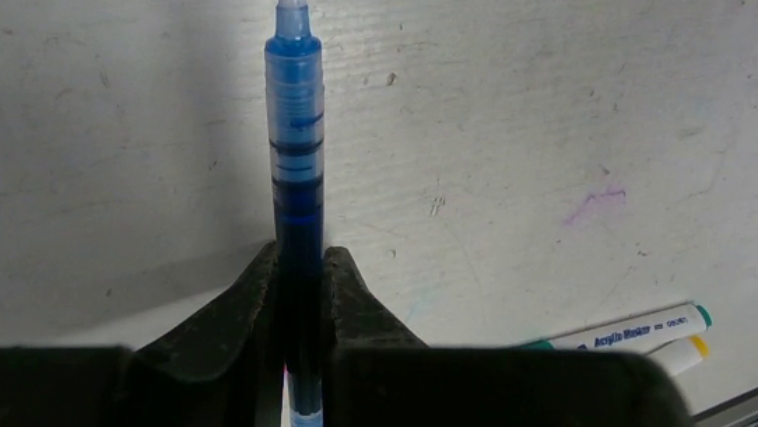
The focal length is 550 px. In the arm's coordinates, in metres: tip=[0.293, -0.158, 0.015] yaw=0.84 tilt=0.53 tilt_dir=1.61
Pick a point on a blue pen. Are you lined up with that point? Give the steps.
Blue pen: at (292, 52)
Going straight down, the gripper lands at: (302, 249)
Error right in the image ≈ -0.013 m
Error up in the image ≈ 0.066 m
Image right, in the arm's axes = (cos(yaw), sin(yaw)) = (cos(0.84), sin(0.84)) = (0.667, 0.745)
Image up, in the arm's axes = (-sin(yaw), cos(yaw)) = (-0.745, 0.667)
Move = error right · image right + error up · image up = -0.013 · (0.667, 0.745) + 0.066 · (-0.745, 0.667) = (-0.058, 0.034) m
New position = tip + move = (0.293, -0.158) + (-0.058, 0.034) = (0.235, -0.124) m
Length of the move = √((-0.058)² + 0.034²) = 0.067 m
Lined up (within 0.02 m)? 0.067 ≥ 0.02, so no
